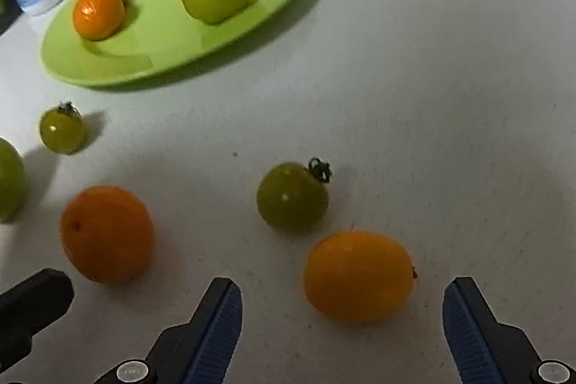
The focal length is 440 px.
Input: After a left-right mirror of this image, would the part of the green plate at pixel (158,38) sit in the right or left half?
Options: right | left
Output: right
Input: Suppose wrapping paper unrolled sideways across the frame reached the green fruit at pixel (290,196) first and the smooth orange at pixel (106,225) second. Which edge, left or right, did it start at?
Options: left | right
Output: right
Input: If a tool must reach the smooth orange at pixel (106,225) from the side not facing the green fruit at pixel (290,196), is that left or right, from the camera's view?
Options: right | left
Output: left
